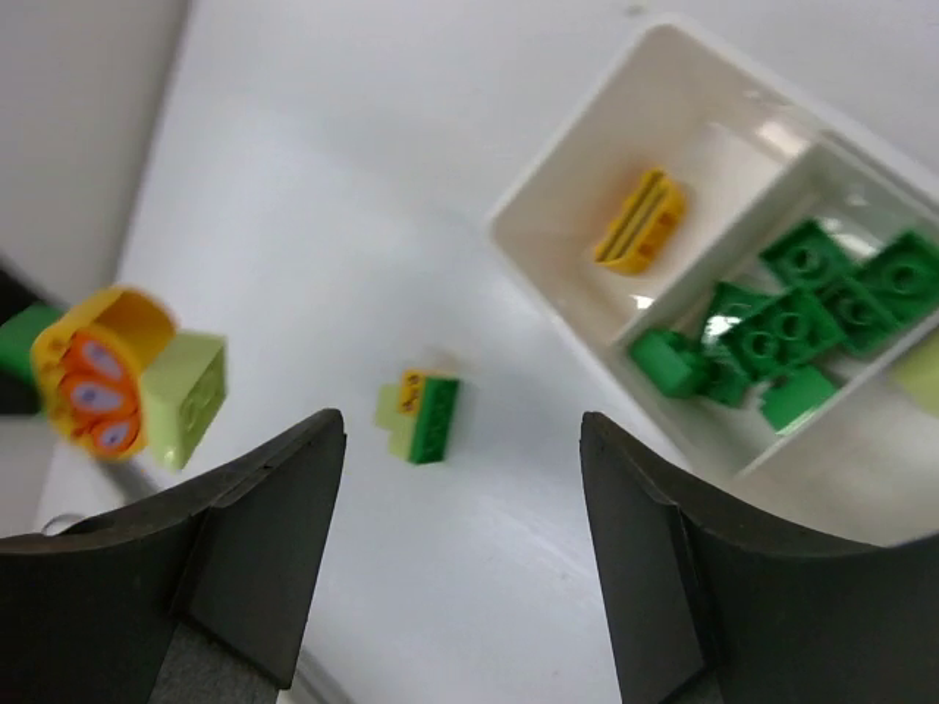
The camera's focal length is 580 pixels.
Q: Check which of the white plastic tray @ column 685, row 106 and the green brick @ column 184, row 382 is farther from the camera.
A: white plastic tray
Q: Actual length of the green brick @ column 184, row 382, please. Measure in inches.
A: 2.1
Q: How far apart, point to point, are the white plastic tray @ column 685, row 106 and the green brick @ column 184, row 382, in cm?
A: 28.6
